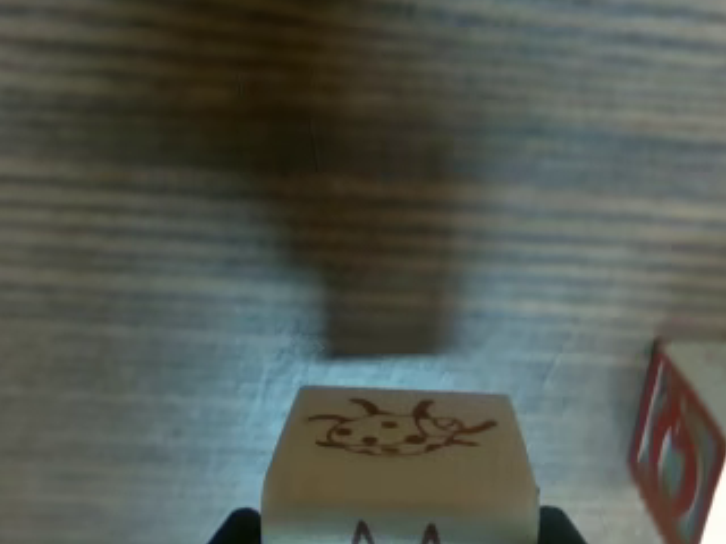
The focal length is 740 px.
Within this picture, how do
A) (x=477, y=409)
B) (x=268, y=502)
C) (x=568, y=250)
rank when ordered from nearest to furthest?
(x=268, y=502) → (x=477, y=409) → (x=568, y=250)

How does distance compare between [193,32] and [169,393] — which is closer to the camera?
[193,32]

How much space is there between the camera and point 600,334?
0.129 meters

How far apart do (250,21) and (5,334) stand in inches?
2.68

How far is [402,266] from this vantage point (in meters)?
0.123

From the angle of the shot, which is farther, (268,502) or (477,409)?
(477,409)

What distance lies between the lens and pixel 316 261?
12.2 cm

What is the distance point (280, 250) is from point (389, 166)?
0.89 inches

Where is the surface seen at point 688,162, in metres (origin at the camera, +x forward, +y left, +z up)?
(0.116, -0.052, 0.017)

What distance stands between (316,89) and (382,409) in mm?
48

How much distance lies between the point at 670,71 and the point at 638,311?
0.041 meters

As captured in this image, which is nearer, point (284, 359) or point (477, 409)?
point (477, 409)

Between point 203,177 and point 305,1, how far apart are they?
31mm

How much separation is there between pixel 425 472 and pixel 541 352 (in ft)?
0.170

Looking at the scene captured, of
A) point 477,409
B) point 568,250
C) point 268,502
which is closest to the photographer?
point 268,502

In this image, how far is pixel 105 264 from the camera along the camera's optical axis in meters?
0.122

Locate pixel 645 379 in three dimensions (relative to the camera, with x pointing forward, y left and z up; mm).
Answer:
(133, -52, -20)

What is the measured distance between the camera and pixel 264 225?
0.119 metres

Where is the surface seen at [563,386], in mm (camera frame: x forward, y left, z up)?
(133, -37, -21)

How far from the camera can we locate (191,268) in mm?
123

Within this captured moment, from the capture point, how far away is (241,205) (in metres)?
0.118

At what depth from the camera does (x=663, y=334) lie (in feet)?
0.422

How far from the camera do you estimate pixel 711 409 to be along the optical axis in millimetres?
109
